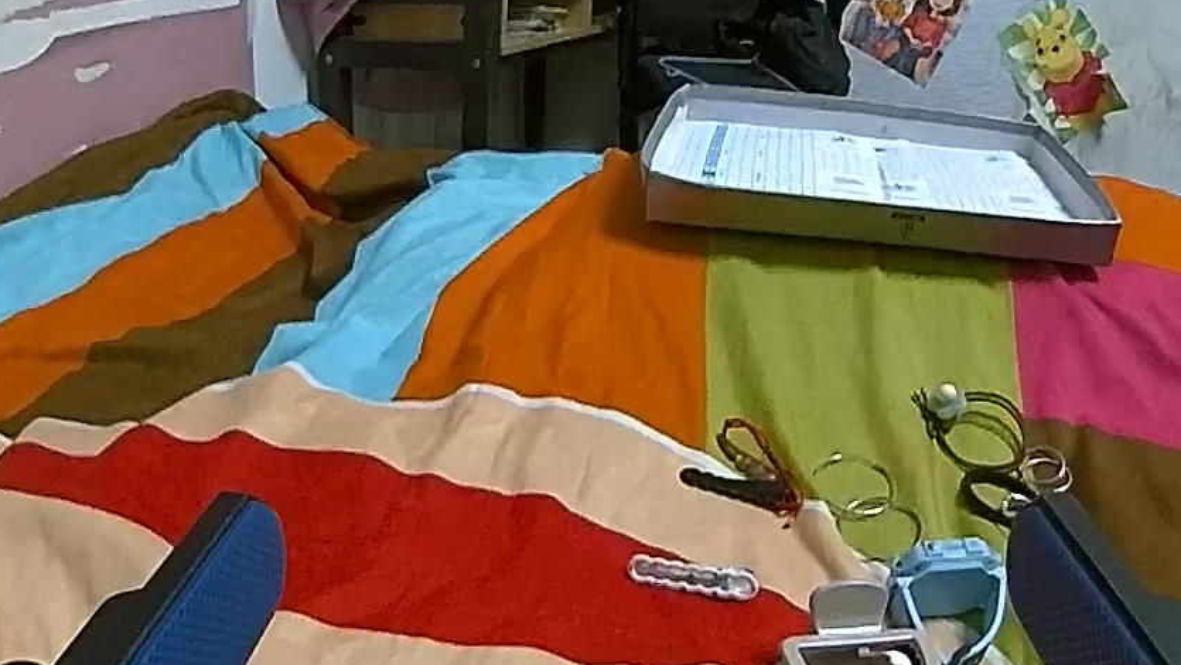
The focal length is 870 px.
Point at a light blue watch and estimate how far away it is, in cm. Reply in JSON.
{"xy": [945, 592], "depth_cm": 34.8}
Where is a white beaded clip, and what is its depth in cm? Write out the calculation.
Location: (693, 577)
Edges: (628, 568), (760, 589)
Apparent size = √((760 - 628)² + (589 - 568)²) = 134 px
Actual size ≈ 5.8 cm
Distance = focal length · actual size / apparent size = 870 · 5.8 / 134 = 37.7 cm
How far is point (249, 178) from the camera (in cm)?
104.4
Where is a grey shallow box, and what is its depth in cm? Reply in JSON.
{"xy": [881, 234], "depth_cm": 56.9}
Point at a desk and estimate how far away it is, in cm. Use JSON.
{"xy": [457, 12], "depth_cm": 137.7}
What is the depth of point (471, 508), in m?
0.39
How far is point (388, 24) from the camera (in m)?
1.41
